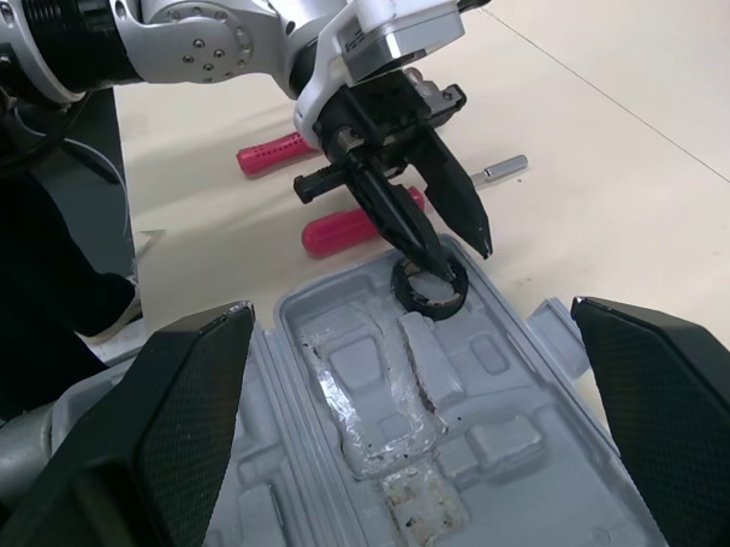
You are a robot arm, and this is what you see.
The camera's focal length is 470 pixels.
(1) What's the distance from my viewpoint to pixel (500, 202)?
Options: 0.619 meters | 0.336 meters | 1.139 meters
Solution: 0.336 meters
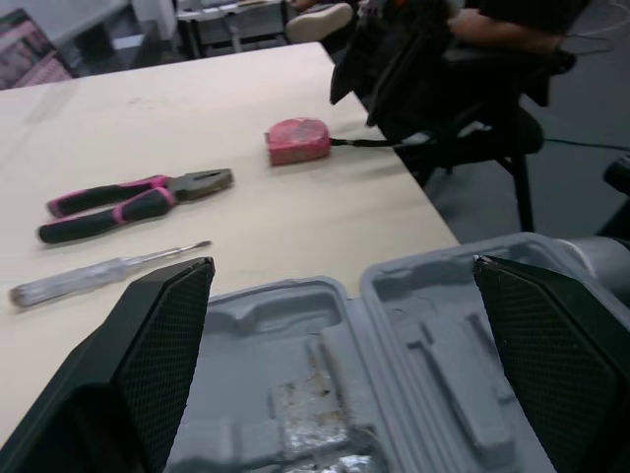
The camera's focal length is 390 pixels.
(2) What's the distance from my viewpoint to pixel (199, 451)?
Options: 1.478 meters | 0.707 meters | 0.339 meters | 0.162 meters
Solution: 0.162 meters
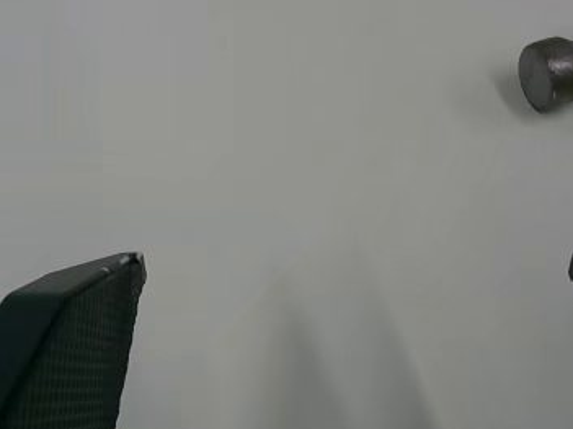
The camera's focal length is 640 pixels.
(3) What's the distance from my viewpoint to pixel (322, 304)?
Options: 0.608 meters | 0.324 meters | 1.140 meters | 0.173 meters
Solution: 0.173 meters
